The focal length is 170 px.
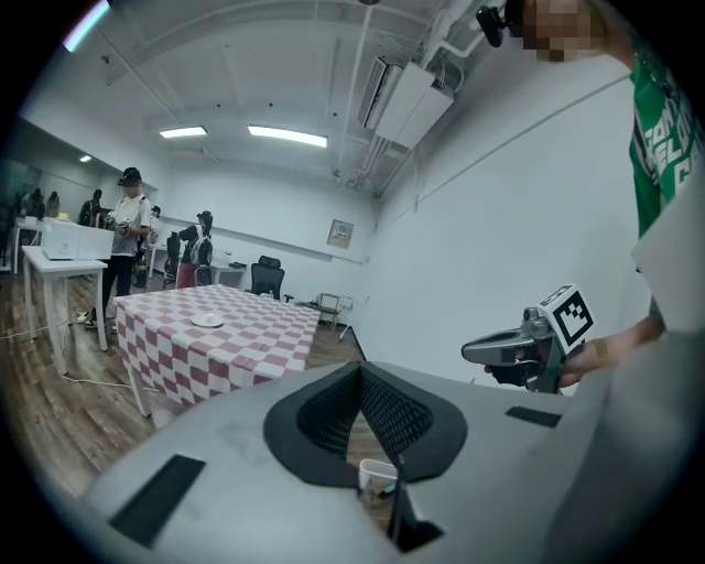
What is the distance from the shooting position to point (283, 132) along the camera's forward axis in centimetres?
173.2

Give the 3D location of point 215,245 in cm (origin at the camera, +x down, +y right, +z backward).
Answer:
(-80.4, -310.7, -300.2)

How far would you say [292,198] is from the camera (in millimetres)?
3197

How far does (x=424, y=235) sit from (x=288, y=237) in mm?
2737

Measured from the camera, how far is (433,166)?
156.1 centimetres

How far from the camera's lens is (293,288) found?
3362 mm

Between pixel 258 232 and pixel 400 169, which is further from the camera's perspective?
pixel 258 232

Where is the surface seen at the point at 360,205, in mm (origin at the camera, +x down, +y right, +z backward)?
(-1673, 103, -3476)

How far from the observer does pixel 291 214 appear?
3.222m

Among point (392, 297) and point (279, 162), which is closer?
point (392, 297)

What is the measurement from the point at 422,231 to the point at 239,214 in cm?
359.1

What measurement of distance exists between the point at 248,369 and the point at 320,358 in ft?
5.641

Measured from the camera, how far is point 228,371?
43.6 centimetres

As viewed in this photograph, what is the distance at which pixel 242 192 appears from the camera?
2.971m

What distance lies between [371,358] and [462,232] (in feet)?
5.664

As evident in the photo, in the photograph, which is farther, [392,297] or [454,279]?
[392,297]

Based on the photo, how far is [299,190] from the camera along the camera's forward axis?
3.205 m

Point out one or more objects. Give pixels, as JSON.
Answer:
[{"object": "dustpan", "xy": [378, 475]}]
